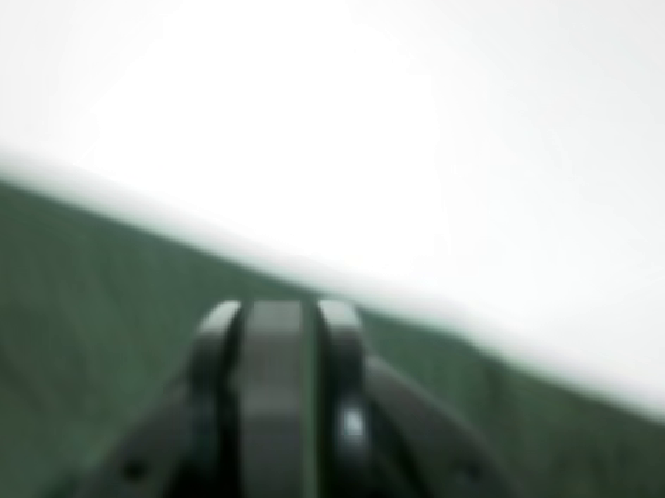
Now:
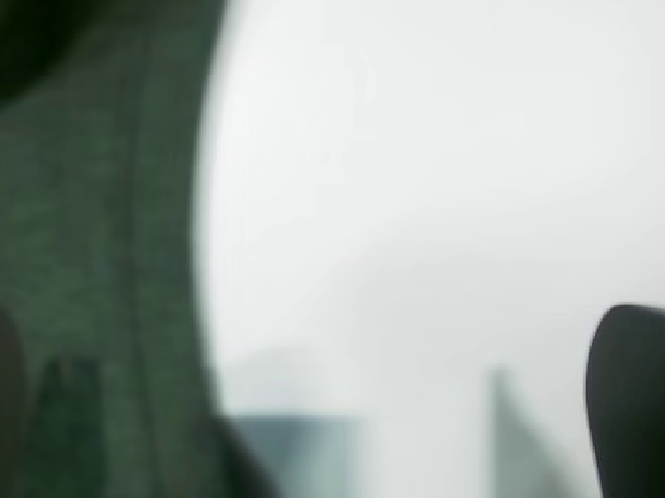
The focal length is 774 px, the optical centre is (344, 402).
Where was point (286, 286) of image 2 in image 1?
out of view
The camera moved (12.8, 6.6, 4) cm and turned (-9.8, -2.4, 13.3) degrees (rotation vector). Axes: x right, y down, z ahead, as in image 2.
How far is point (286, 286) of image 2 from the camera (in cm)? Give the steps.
Match in image 1: out of view, so can't triangulate
Estimated depth ≈ 18.7 cm
